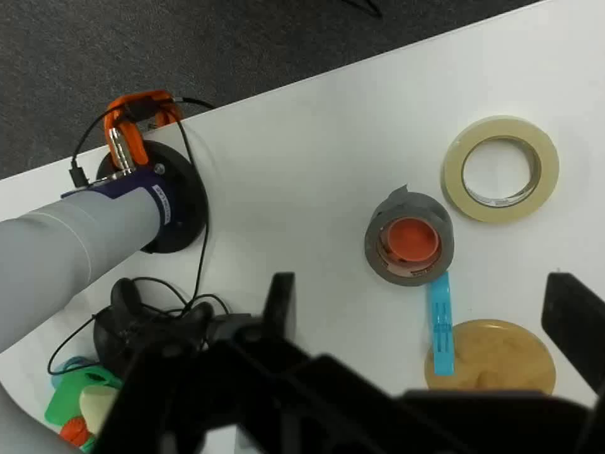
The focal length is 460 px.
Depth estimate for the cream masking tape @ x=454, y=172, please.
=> About 0.519 m.
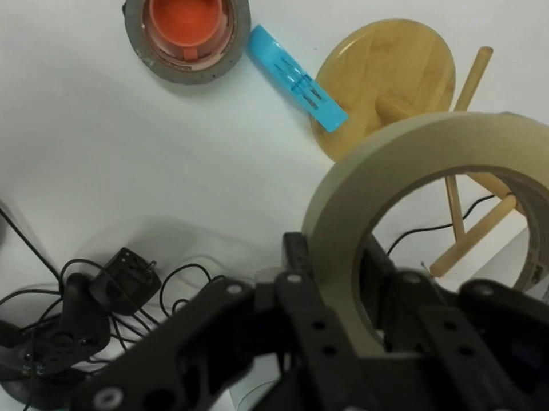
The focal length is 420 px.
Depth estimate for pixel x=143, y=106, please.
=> About 0.413 m.
